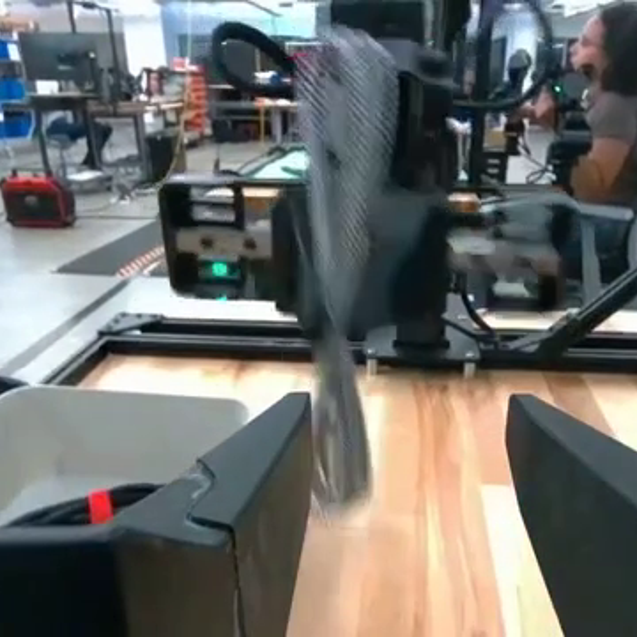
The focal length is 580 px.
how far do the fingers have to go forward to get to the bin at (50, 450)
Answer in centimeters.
28.2
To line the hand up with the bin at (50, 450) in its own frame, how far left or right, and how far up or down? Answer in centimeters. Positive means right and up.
-25.9, -18.7
